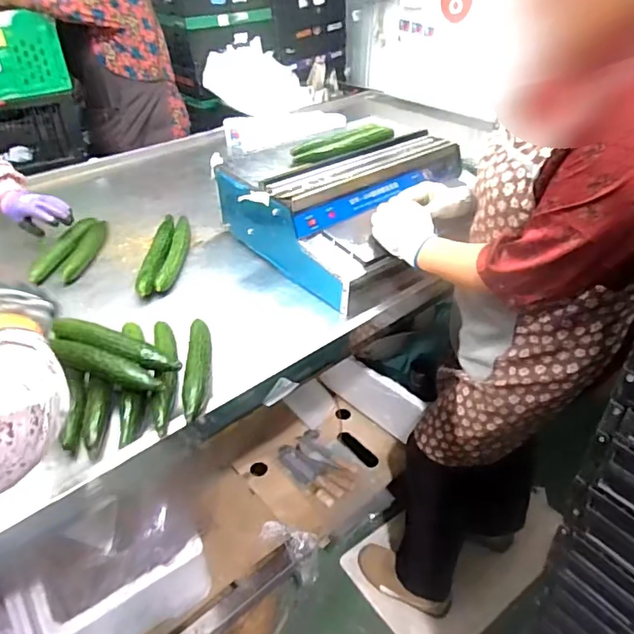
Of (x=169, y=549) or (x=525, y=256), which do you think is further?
(x=169, y=549)

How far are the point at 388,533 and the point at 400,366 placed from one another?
0.462 metres

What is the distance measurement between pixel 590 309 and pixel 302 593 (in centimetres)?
101.2

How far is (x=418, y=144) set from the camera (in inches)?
46.71

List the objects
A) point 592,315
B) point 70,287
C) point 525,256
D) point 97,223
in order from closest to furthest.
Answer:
point 525,256, point 592,315, point 70,287, point 97,223

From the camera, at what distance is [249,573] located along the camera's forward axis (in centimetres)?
118.6

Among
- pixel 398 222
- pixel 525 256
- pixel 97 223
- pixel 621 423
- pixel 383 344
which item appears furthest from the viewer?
pixel 383 344

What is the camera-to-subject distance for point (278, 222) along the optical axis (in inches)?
39.83

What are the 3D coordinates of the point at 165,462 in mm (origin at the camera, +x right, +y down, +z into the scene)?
(-350, 336, 1205)

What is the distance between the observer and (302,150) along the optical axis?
42.93 inches

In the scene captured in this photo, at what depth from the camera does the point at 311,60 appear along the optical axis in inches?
91.17

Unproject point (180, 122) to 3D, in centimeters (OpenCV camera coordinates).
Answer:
(-47.4, -67.3, 180.3)

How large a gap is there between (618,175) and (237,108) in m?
1.710

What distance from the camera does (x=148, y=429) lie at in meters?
0.746

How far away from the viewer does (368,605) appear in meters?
1.310

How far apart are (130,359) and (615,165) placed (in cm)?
69.1

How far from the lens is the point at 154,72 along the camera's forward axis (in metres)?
1.687

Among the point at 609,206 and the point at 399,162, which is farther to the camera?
the point at 399,162

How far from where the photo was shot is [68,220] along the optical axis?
1.146 meters

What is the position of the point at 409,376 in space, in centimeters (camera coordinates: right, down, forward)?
(24.3, 15.5, 136.1)

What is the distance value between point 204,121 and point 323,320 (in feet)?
4.942

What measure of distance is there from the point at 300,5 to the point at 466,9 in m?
0.731

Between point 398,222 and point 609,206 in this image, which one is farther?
point 398,222
